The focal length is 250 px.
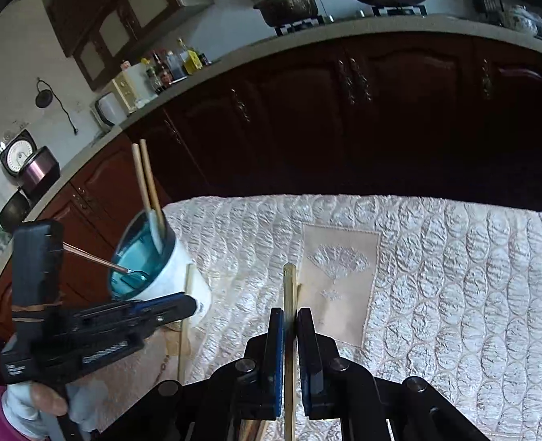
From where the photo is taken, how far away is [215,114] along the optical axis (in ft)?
3.05

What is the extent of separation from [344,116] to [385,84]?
18.2 cm

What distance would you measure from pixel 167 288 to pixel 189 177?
3.634 feet

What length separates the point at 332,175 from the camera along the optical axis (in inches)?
37.21

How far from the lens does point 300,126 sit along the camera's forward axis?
845 millimetres

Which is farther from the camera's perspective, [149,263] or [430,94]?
[430,94]

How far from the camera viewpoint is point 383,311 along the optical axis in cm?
23.2

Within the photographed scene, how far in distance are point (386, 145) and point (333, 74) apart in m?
0.29

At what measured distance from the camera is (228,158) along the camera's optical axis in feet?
3.57

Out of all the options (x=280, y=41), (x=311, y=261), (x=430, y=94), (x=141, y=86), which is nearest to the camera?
(x=311, y=261)

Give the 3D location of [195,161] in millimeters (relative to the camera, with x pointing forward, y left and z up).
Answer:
(1173, 369, 299)

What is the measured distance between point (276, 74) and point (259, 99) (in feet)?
0.40

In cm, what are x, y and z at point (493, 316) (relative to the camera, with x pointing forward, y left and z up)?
(16.4, -22.9, -8.9)

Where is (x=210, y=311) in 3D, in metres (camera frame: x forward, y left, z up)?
(0.325, 0.086, -0.125)

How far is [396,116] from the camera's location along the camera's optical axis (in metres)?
0.67

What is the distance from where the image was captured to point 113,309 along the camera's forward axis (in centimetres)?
18.2

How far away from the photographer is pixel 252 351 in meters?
0.09

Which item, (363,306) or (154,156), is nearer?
(363,306)

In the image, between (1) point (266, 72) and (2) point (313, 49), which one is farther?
(1) point (266, 72)

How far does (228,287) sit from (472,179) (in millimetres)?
863

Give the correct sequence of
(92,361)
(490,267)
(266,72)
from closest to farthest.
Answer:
(92,361)
(490,267)
(266,72)

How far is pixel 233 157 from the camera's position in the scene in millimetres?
1072

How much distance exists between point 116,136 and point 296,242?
1308 millimetres
